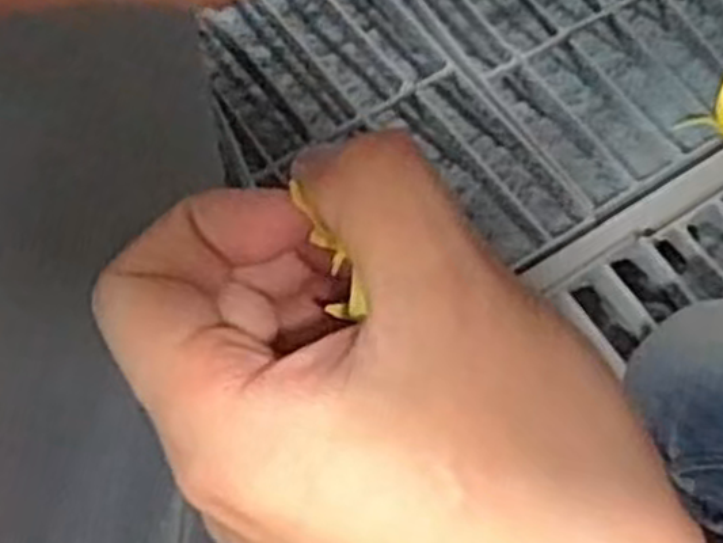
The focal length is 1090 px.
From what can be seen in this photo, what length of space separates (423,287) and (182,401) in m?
0.05

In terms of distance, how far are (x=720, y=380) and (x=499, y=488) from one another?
51.1 centimetres

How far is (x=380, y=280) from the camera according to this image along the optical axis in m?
0.19

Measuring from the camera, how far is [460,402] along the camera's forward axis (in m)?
0.18

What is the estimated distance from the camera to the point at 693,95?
924 millimetres

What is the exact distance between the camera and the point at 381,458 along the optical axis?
0.18m

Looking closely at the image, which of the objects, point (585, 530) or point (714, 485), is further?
point (714, 485)

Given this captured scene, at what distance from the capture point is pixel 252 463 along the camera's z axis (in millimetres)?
185

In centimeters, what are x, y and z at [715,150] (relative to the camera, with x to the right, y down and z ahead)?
(29.3, -10.1, 89.0)

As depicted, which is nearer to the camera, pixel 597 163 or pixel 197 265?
pixel 197 265

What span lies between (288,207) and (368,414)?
0.156ft

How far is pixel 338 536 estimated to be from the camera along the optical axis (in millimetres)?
185

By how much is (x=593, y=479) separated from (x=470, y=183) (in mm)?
730

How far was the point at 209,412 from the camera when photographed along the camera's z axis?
0.616 ft

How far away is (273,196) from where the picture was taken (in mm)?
211

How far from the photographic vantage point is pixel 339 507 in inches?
7.18

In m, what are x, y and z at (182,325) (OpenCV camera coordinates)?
(-0.033, 0.010, 0.200)

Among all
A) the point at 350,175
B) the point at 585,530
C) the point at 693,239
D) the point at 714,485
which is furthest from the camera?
the point at 693,239

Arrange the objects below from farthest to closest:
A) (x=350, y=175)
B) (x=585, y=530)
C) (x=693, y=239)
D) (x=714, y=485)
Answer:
1. (x=693, y=239)
2. (x=714, y=485)
3. (x=350, y=175)
4. (x=585, y=530)

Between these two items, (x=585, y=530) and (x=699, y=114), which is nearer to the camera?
(x=585, y=530)

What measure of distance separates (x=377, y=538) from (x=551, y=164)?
72.1 cm

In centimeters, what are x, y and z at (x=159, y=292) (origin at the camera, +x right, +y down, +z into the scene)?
(-3.8, 0.4, 20.5)

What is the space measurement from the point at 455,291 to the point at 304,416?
0.108 feet
